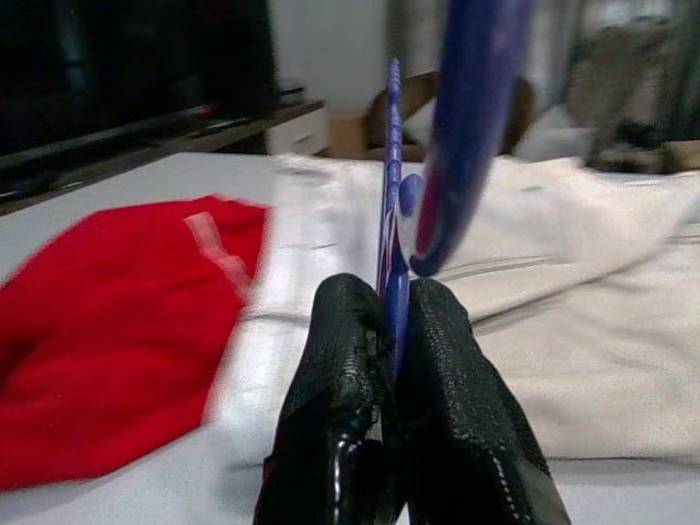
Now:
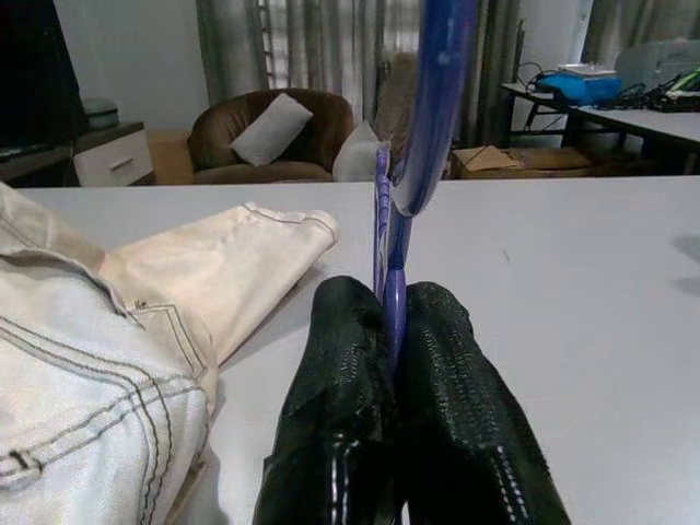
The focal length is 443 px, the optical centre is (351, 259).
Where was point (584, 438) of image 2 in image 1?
out of view
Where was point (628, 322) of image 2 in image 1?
out of view
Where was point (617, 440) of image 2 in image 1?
out of view
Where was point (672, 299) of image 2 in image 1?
out of view
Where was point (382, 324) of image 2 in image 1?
on the gripper
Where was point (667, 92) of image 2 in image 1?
out of view
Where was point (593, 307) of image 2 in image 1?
out of view
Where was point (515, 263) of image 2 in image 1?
out of view
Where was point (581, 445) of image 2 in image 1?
out of view
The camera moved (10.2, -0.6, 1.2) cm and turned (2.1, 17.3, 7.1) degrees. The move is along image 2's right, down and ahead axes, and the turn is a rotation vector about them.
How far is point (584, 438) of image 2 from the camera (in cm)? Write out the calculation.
Same point in image 1: out of view, so can't triangulate
Depth ~ 24.3 cm
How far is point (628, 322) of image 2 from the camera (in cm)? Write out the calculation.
Same point in image 1: out of view, so can't triangulate
Depth ~ 33.6 cm
